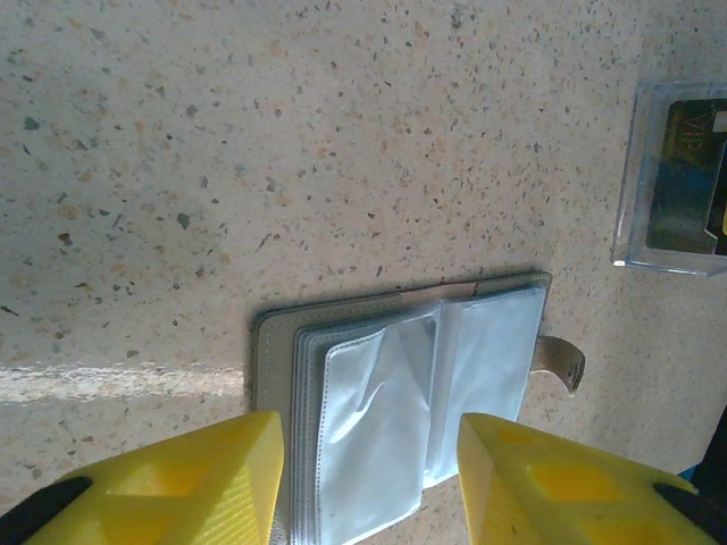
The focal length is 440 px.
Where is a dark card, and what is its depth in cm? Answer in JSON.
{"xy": [693, 170], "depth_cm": 24.1}
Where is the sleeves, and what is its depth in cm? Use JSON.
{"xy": [369, 454], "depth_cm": 17.0}
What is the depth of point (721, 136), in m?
0.230
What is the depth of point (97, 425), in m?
0.123
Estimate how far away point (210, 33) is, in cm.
11.2
